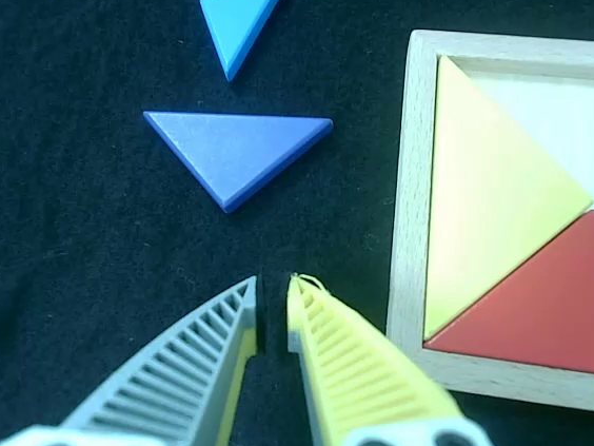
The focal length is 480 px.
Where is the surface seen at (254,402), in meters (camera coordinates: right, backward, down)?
(-0.013, -0.145, 0.054)

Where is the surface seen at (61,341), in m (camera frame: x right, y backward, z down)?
(-0.075, -0.152, 0.038)

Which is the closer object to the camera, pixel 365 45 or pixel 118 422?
pixel 118 422

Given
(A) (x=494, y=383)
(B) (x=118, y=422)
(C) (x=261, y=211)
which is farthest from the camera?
(C) (x=261, y=211)

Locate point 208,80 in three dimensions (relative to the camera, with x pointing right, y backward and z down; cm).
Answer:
(-3.3, -17.5, -5.2)

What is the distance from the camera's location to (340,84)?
172 millimetres

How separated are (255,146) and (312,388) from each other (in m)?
0.085

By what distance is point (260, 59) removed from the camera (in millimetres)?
176

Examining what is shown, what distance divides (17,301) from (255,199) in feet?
0.279

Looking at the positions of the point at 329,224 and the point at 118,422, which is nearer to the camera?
the point at 118,422

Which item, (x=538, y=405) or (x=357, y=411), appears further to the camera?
(x=538, y=405)

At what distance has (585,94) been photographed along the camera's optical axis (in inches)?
6.54

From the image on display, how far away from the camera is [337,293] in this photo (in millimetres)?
153

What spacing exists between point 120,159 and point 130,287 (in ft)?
0.150

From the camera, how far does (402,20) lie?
0.178 meters

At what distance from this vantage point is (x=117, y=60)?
0.588ft

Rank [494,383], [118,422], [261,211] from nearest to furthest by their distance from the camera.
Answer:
[118,422] → [494,383] → [261,211]

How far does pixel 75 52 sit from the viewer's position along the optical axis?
7.13 inches

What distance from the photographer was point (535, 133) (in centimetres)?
16.4

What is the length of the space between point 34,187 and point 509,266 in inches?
6.31

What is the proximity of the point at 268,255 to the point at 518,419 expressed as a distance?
0.287 ft

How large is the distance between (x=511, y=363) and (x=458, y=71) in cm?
9.7

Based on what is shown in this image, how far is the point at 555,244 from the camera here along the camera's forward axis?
149 millimetres
